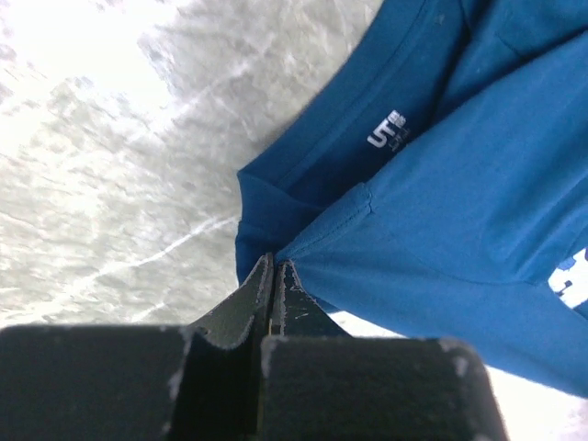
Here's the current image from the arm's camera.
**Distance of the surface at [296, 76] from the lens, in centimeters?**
17.6 centimeters

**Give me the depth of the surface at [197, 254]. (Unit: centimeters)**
22.7 centimeters

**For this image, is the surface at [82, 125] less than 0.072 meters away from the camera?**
no

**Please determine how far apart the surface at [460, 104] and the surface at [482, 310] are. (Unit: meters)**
0.171 meters

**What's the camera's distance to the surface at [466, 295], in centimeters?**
26.6 centimeters

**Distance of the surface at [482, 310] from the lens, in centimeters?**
28.0 centimeters

